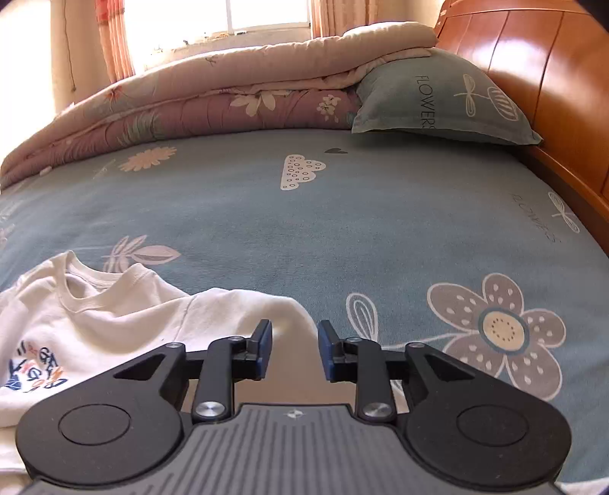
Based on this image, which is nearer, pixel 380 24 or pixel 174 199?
pixel 174 199

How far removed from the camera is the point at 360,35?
513 mm

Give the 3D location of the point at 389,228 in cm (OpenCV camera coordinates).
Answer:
(11.0, -3.7, 31.6)

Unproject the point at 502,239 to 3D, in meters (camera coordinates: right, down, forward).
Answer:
(0.265, -0.027, 0.290)

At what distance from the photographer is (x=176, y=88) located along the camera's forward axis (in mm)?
611

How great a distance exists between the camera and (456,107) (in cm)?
44.6

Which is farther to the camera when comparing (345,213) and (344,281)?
(345,213)

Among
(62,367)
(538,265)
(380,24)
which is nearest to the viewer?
(62,367)

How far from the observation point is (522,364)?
170mm

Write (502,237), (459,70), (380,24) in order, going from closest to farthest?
(502,237) < (459,70) < (380,24)

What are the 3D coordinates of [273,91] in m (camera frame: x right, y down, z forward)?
(-0.054, -0.425, 0.623)

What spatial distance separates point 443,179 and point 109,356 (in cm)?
50.8

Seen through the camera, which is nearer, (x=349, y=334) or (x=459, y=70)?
(x=349, y=334)

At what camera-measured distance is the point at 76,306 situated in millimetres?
242

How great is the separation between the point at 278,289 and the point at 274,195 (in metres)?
0.171

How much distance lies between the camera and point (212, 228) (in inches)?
13.21

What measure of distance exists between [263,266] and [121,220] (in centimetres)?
26.5

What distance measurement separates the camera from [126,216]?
15.08 inches

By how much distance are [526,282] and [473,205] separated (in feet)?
0.510

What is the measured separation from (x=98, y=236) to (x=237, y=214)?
224mm

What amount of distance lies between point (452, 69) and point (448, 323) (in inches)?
23.05

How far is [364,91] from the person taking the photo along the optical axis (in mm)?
555

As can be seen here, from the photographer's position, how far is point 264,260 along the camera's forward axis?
0.947 ft
